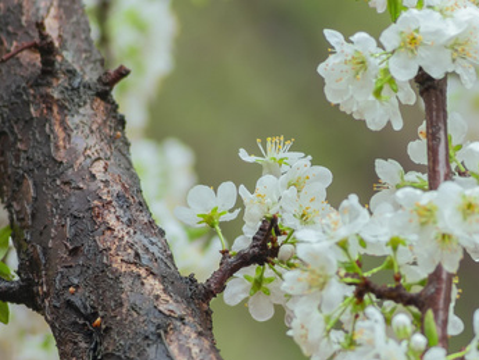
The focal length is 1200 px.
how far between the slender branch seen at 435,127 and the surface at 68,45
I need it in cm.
Estimated: 25.5 centimeters.
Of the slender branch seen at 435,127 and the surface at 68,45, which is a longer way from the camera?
I think the surface at 68,45.
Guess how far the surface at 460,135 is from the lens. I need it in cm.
It's about 57.6 centimeters away.
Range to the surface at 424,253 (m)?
Maybe 0.515 meters.
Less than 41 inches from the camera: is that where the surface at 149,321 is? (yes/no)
Yes.
